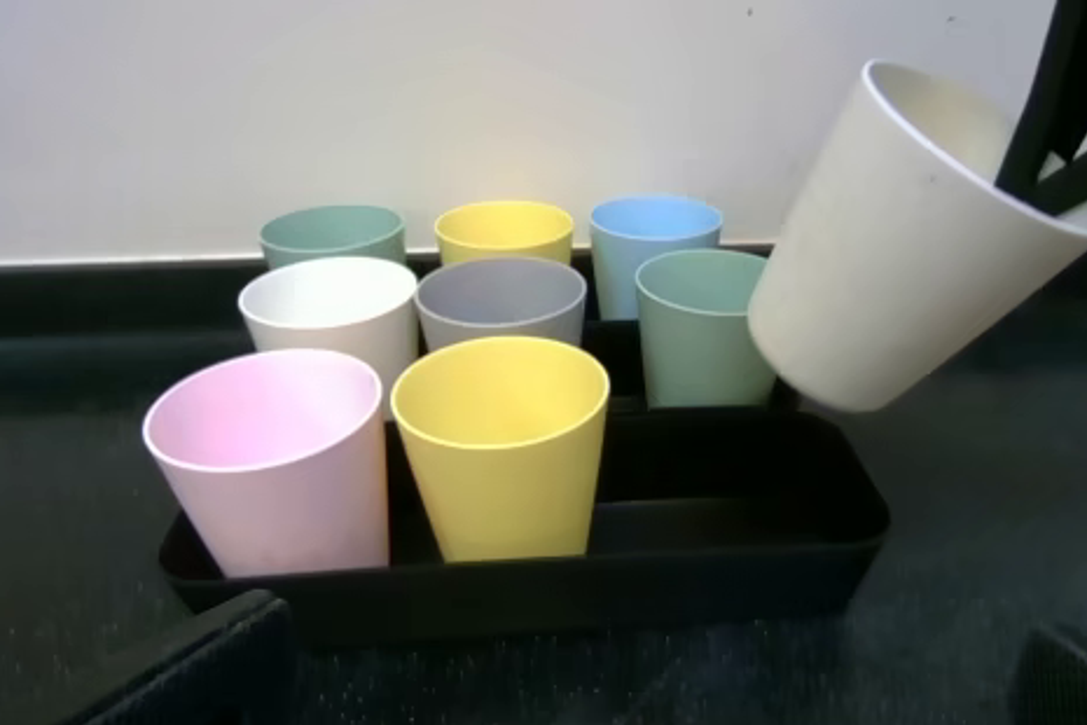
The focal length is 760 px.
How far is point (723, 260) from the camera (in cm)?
36.3
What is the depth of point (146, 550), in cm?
32.3
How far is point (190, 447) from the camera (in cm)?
25.6
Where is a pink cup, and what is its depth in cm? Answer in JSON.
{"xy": [265, 429], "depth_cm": 28.1}
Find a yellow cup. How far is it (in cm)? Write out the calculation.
Location: (499, 398)
Edge pixels: (500, 337), (500, 557)
Size in pixels = 557 - 337 = 220 px
Actual size: about 8.4 cm
Depth = focal length * actual size / size in pixels = 760 * 8.4 / 220 = 29.0 cm
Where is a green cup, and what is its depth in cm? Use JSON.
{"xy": [707, 370], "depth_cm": 32.7}
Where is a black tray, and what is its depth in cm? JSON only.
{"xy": [742, 518], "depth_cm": 33.6}
